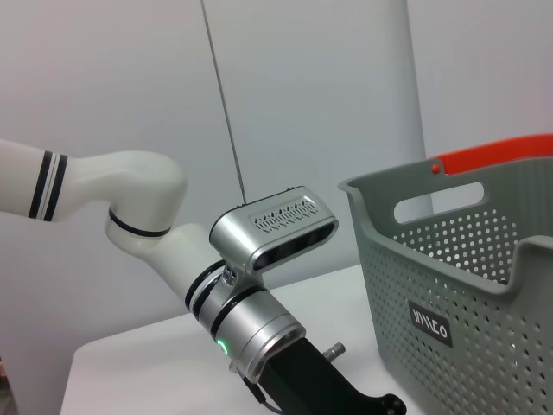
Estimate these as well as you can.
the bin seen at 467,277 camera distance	33.5 cm
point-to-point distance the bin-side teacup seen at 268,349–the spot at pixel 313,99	not in the image
